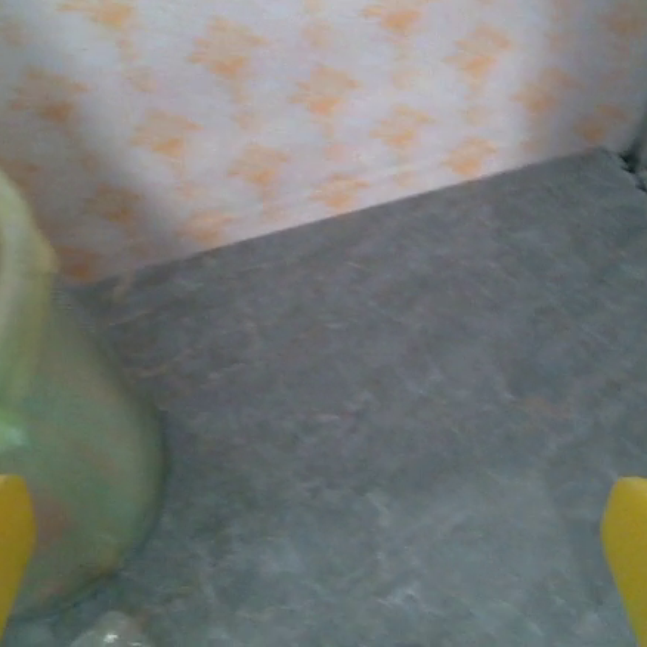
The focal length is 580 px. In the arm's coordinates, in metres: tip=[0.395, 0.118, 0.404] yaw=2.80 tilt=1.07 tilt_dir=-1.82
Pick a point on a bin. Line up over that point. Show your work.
Bin: pixel (0, 424)
Spot straight below the gripper: (404, 643)
Error right in the image ≈ -0.170 m
Error up in the image ≈ 0.074 m
Image right, in the arm's axes = (cos(yaw), sin(yaw)) = (cos(2.80), sin(2.80)) = (-0.942, 0.335)
Image up, in the arm's axes = (-sin(yaw), cos(yaw)) = (-0.335, -0.942)
Move = error right · image right + error up · image up = -0.170 · (-0.942, 0.335) + 0.074 · (-0.335, -0.942) = (0.135, -0.127) m
Target = tip + move = (0.395, 0.118) + (0.135, -0.127) = (0.530, -0.009) m
Distance to move = √(0.135² + (-0.127)²) = 0.185 m
Lined up to begin with (within 0.02 m)? 0.185 ≥ 0.02, so no
